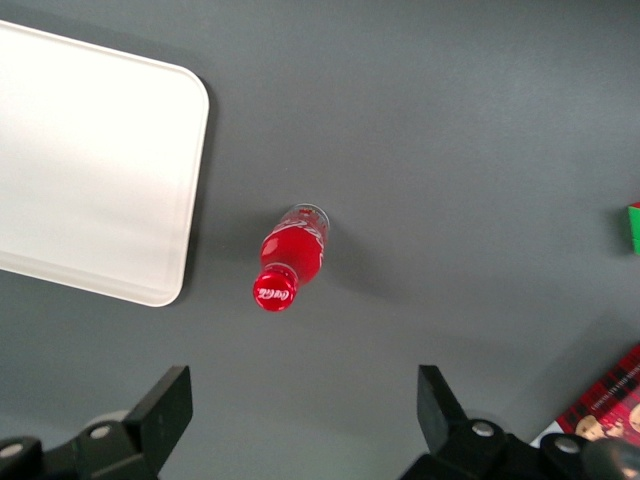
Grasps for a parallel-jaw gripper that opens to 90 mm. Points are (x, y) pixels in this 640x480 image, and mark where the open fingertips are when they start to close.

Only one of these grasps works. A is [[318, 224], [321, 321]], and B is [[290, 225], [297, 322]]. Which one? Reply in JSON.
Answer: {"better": "B", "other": "slips"}

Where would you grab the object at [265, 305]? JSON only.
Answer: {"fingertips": [[251, 254], [315, 280]]}

